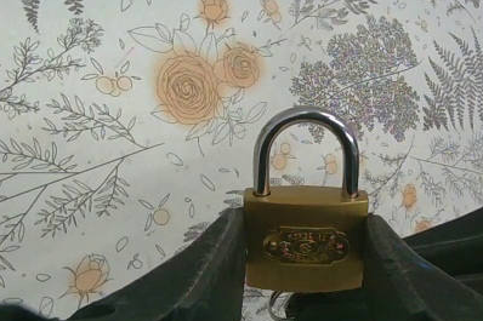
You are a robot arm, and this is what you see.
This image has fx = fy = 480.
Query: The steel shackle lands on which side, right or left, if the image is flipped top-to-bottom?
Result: right
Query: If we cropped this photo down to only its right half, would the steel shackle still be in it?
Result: yes
